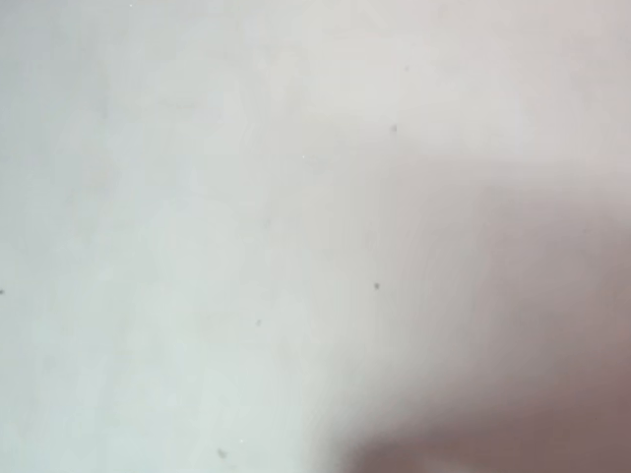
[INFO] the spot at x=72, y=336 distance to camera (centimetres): 14.3
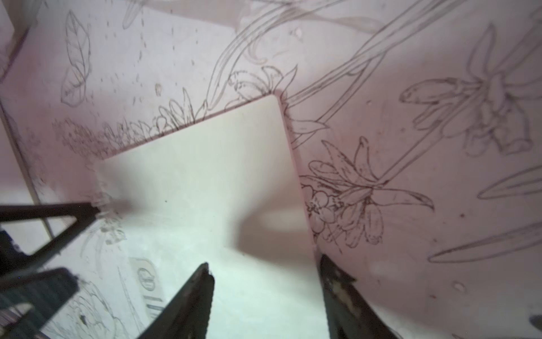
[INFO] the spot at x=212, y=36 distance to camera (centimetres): 9.7
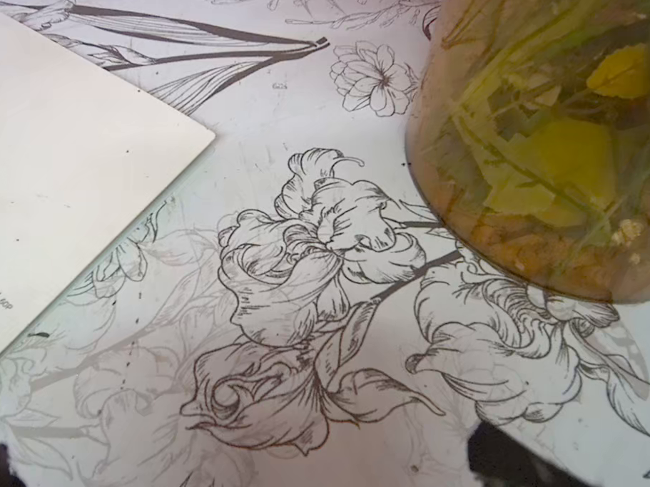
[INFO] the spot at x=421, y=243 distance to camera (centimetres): 23.4
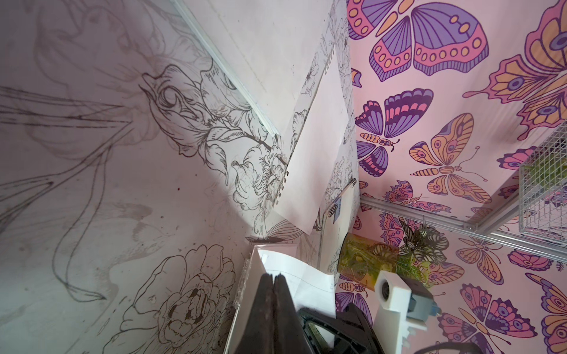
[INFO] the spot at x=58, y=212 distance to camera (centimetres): 8.8
